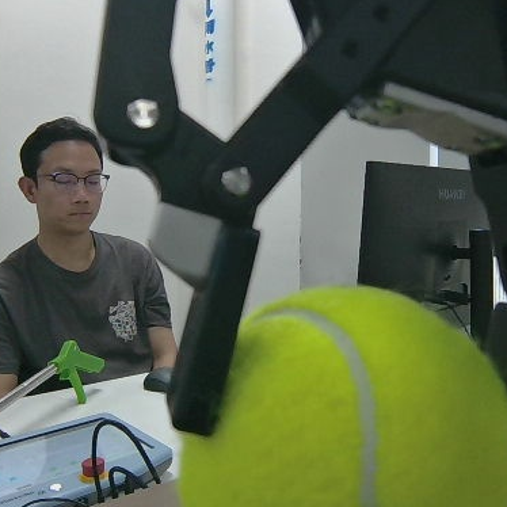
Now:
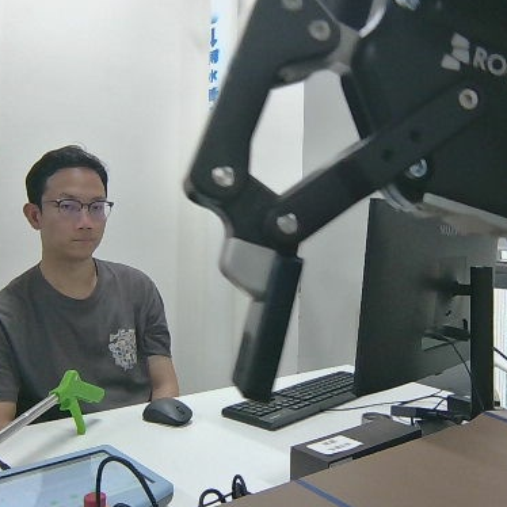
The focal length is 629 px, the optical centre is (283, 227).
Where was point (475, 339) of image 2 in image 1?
[475, 304]
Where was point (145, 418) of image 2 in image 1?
[146, 387]
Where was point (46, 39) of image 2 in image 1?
[39, 12]
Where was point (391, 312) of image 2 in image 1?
[388, 276]
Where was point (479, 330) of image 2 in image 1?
[479, 294]
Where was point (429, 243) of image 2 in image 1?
[426, 207]
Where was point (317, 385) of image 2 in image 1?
hidden
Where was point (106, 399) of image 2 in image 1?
[106, 369]
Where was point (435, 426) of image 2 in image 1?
hidden
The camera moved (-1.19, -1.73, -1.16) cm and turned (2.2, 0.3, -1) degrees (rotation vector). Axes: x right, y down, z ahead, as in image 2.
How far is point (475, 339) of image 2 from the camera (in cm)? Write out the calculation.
Match in image 1: (475, 304)
Lens distortion: small
Corrected for the turn = (475, 304) rotated by (-2.2, -0.3, 1) degrees = (471, 332)
Shift in y = 332 - 339 = -7 px, too small to triangulate
Estimated depth ≈ 116.1 cm
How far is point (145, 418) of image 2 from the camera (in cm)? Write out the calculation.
Match in image 1: (146, 387)
Lens distortion: small
Corrected for the turn = (146, 387) rotated by (-2.2, -0.3, 1) degrees = (138, 411)
Shift in x = 138 - 145 = -7 px, too small to triangulate
Estimated depth ≈ 126.0 cm
